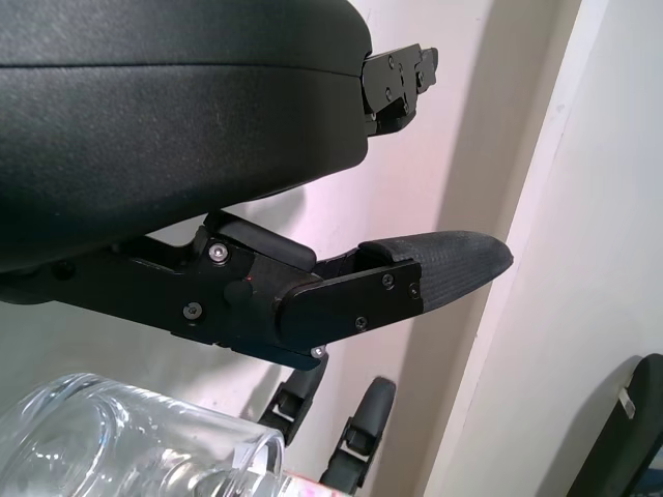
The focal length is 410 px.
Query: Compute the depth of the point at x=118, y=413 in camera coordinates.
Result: Approximately 12.1 centimeters
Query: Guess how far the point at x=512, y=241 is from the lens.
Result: Approximately 55.4 centimeters
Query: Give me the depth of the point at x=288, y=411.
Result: Approximately 22.3 centimeters
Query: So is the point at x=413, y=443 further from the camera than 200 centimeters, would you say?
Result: No
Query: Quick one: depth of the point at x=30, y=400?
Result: Approximately 11.4 centimeters
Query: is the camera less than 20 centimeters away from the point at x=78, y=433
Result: Yes
